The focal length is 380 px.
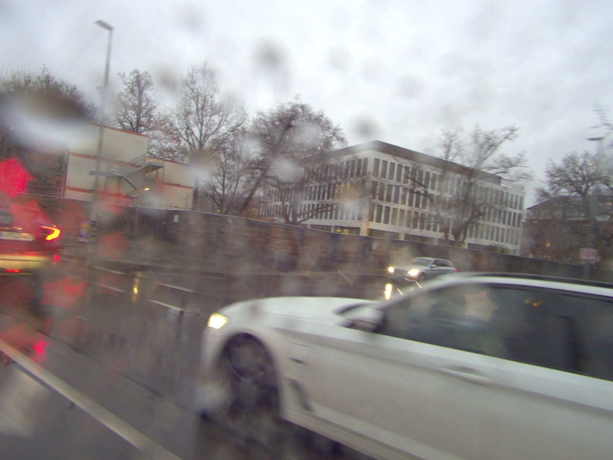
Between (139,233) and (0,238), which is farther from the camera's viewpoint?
(139,233)

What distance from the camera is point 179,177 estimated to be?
4835 centimetres

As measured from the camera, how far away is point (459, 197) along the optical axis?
35.0 m

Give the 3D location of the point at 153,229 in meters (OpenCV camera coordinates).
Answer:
(-10.12, -0.03, 24.55)

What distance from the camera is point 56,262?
6.62 meters

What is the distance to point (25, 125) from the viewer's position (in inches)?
1510

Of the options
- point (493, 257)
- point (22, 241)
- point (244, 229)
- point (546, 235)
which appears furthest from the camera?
point (546, 235)

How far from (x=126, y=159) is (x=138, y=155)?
42.9 inches

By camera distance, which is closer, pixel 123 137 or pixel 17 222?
pixel 17 222

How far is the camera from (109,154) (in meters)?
32.9

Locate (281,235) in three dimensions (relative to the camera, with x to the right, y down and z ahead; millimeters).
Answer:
(-1476, 336, 21920)

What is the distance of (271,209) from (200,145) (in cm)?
2437

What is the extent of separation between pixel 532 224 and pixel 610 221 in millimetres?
22098

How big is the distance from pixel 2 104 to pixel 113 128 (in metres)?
15.0

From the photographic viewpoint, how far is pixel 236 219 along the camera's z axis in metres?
20.5

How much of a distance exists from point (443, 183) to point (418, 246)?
368 inches

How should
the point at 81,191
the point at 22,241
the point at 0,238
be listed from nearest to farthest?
the point at 0,238 → the point at 22,241 → the point at 81,191

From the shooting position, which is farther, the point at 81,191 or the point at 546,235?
the point at 546,235

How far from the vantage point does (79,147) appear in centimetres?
3161

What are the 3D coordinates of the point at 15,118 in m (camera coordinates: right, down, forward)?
(-31.15, -11.44, 39.81)

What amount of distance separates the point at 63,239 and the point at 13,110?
41.3 metres

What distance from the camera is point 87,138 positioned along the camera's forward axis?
105 ft

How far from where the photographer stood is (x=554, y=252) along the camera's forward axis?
133ft
